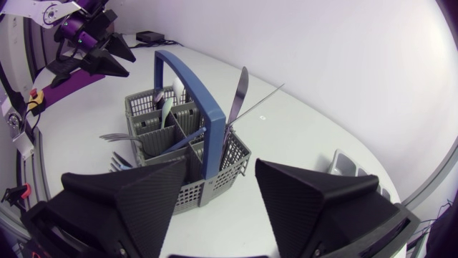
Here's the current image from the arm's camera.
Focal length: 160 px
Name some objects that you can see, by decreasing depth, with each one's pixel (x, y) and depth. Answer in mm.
gray cutlery tray: [341, 164]; 364 mm
silver spoon: [157, 95]; 312 mm

